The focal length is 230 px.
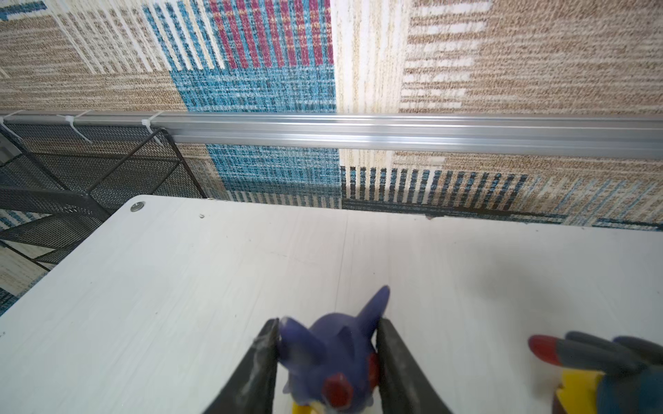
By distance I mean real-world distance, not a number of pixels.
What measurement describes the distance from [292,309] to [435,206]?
0.288 m

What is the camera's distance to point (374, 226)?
0.201m

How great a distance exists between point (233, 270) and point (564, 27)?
0.336 meters

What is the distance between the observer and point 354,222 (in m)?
0.206

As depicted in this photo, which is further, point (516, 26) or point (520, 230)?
point (516, 26)

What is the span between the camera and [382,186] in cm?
35.6

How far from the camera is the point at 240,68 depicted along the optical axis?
27.6cm

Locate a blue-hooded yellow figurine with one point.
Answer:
(334, 357)

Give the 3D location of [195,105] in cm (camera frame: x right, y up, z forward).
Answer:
(-18.2, 12.7, 32.1)

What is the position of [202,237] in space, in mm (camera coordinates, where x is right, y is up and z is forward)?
(-110, -28, 205)

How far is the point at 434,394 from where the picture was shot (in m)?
0.060

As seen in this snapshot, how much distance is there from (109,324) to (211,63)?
0.865 ft

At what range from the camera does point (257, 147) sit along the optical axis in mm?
353

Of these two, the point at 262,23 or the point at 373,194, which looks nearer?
the point at 262,23

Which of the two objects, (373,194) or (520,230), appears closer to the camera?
(520,230)

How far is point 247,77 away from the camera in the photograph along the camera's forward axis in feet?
0.924

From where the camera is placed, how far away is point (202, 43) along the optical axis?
10.42 inches

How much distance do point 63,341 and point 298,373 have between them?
0.179 m
